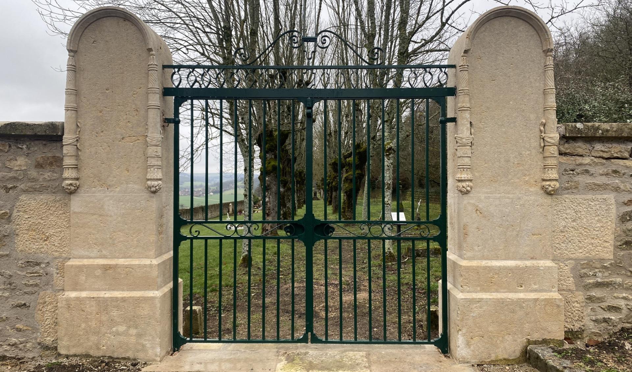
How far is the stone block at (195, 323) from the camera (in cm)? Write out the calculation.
Opposite edges: (189, 306), (189, 337)
True size ≈ 38.4 cm
Apparent size = 337 - 306 = 31 px
Focal length ≈ 360 px
Depth = focal length × true size / apparent size = 360 × 38.4 / 31 = 445.9 cm
